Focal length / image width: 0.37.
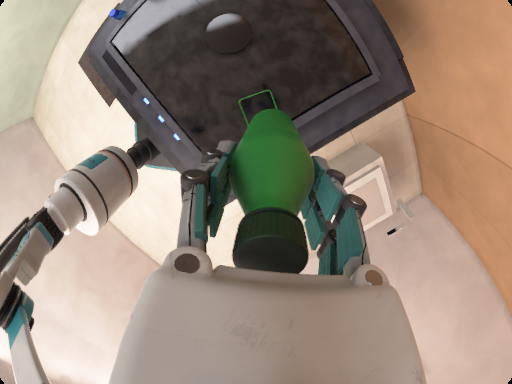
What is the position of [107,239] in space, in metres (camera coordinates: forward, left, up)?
(1.850, 1.879, -0.601)

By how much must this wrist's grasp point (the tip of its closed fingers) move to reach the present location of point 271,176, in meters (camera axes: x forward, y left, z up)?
(-0.048, 0.003, 0.002)

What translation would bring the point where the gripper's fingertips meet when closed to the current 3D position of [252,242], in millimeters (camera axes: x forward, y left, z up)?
(-80, 12, -25)

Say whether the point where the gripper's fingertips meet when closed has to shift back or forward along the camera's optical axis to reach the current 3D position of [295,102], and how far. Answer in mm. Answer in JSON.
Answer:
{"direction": "forward", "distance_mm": 312}

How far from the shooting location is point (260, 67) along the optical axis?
0.416 metres

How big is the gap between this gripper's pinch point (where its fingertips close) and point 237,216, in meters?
1.699

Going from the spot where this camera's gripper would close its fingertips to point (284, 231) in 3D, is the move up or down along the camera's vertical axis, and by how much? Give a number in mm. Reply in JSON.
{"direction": "down", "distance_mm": 21}

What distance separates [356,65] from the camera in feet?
1.269

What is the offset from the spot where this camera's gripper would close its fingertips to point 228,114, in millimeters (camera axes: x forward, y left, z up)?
(338, 86, 205)

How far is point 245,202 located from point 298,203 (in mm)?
28

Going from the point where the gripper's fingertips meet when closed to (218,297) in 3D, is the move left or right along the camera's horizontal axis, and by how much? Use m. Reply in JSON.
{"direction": "left", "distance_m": 0.020}

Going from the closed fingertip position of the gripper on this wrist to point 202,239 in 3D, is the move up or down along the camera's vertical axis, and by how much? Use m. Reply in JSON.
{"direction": "down", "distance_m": 0.024}

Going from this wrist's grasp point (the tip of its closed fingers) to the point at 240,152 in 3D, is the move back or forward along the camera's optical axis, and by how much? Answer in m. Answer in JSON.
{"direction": "back", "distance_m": 0.025}

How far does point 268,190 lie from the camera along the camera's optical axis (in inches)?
3.74

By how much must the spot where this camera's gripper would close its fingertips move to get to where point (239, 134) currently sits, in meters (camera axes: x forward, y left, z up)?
(0.367, 0.057, 0.155)

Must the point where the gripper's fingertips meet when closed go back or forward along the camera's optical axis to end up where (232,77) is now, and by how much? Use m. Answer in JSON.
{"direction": "forward", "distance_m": 0.284}

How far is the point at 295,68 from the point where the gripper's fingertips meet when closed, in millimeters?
417

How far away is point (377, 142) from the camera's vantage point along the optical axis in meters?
1.353

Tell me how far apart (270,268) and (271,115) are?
159mm

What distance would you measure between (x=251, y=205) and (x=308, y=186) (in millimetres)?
43
